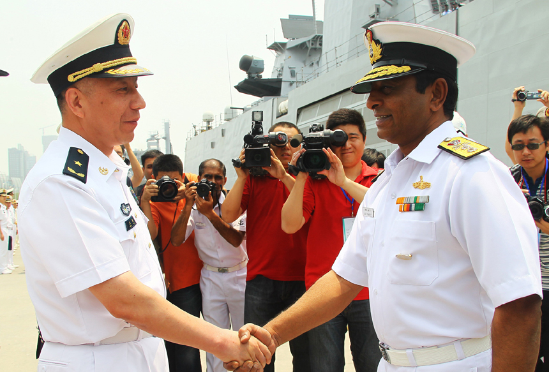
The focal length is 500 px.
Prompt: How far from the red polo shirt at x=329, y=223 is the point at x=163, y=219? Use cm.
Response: Approx. 81.3 centimetres.

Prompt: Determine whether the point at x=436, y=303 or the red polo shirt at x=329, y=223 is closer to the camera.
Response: The point at x=436, y=303.

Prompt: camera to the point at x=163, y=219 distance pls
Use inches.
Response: Approx. 86.9 inches.

